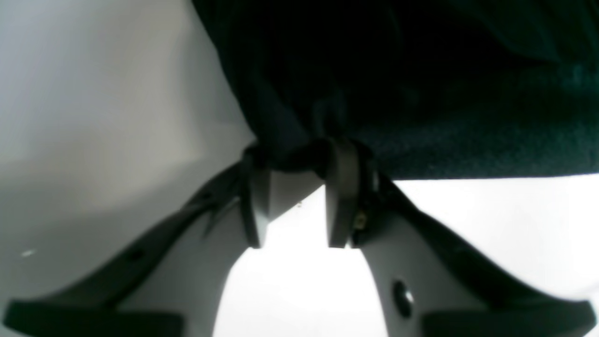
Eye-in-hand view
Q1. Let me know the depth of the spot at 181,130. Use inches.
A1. 4.9

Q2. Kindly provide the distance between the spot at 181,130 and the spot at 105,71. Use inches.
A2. 2.0

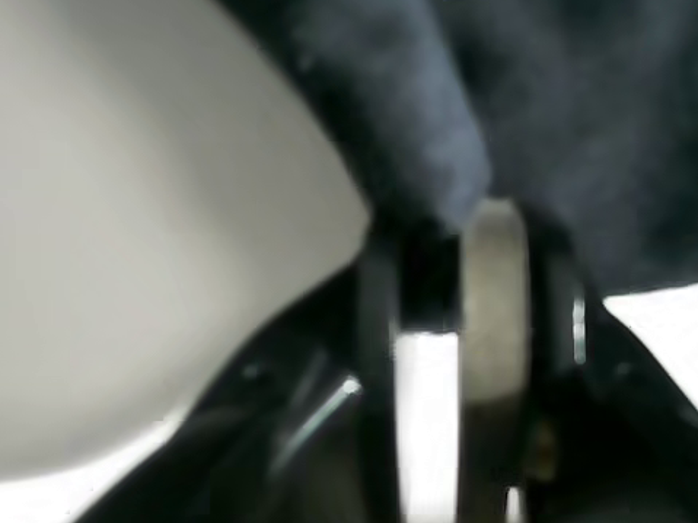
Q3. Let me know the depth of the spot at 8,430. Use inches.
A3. 6.8

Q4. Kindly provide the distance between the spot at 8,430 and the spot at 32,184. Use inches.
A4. 2.1

